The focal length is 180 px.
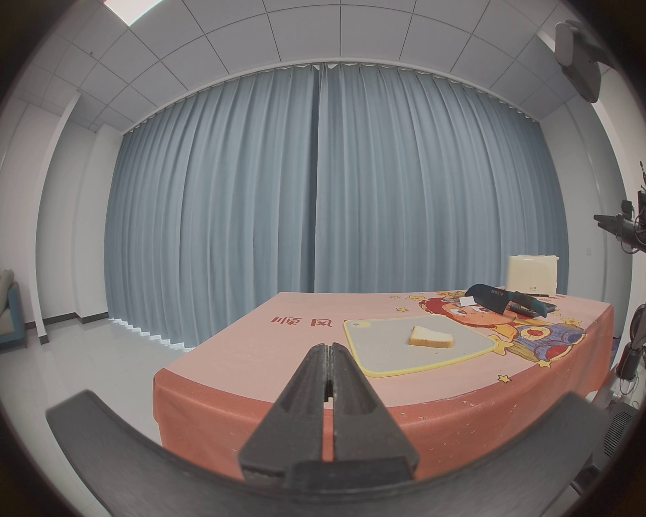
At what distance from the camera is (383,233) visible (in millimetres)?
1170

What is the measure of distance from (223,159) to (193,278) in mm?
1056

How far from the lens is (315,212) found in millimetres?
1178

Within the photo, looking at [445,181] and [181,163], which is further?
[181,163]

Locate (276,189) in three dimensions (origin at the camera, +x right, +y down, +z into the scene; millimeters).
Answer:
(-334, -498, 1188)

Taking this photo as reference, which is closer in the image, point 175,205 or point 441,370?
point 441,370

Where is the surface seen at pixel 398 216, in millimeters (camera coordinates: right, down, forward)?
(533, -294, 1158)

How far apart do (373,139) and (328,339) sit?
55.62 inches

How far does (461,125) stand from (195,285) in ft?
9.095

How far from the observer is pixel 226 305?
127.0cm

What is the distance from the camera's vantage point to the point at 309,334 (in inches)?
12.76

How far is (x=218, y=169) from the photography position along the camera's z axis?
1236mm

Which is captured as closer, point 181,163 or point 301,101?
point 301,101

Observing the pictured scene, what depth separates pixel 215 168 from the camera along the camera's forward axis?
4.003ft

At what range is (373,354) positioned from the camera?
0.239 meters

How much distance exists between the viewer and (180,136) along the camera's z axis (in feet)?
4.123

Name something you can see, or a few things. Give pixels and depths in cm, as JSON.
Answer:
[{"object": "board", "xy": [384, 349], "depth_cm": 25.2}]

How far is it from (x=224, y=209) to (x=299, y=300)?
1.106 m
